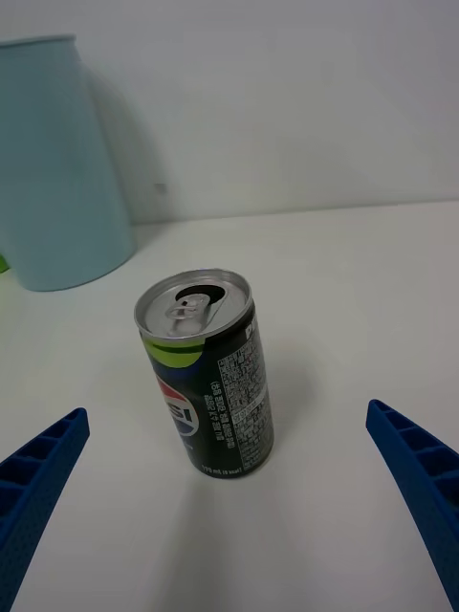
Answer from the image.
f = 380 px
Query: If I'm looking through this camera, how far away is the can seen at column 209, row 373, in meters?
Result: 0.157 meters.
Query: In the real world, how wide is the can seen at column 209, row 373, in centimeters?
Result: 5.0 centimeters.
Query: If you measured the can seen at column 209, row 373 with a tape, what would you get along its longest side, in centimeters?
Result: 11.3 centimeters.
